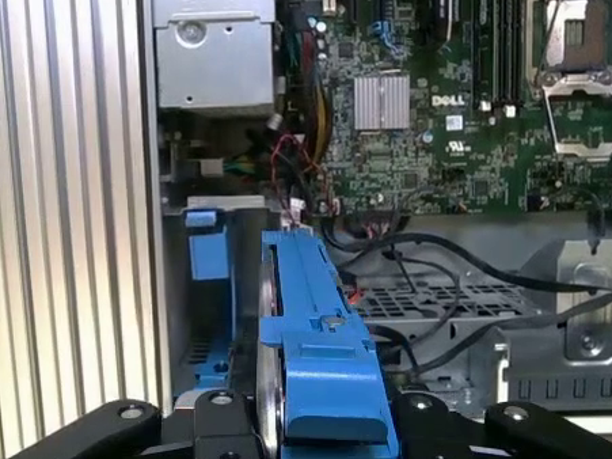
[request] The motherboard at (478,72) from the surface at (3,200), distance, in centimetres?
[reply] Approximately 42.0 centimetres.
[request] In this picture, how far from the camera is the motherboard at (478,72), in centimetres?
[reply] Its depth is about 43.9 centimetres.
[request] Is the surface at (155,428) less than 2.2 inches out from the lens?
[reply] no
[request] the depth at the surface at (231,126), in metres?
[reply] I'd estimate 0.424 metres.
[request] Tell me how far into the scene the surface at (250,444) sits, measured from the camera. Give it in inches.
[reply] 3.8 inches from the camera.
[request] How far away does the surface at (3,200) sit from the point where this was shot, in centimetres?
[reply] Somewhere near 45.6 centimetres.
